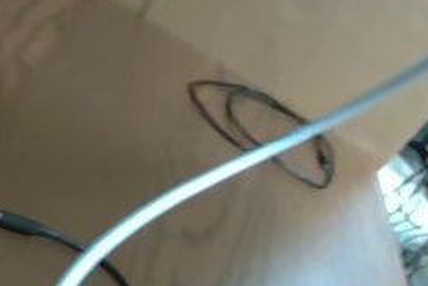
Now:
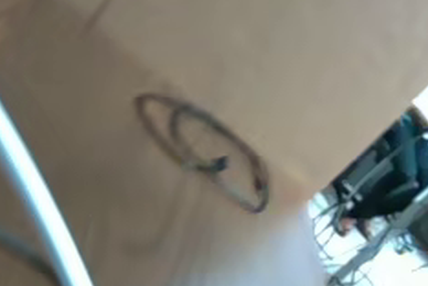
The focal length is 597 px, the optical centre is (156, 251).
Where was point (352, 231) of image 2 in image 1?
out of view
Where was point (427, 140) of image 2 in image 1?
out of view
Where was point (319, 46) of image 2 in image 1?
[374, 9]
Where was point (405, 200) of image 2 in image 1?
out of view
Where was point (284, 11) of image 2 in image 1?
out of view
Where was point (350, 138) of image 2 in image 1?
[417, 101]
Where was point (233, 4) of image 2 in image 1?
out of view
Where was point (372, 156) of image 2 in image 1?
out of view
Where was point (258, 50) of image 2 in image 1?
[311, 21]
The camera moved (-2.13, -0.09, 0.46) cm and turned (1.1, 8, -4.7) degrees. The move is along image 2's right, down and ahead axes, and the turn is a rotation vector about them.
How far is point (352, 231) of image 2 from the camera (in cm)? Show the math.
Match in image 1: out of view, so can't triangulate
Depth ~ 361.6 cm
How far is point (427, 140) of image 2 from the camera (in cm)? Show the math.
Match in image 1: out of view, so can't triangulate
Depth ~ 324.9 cm
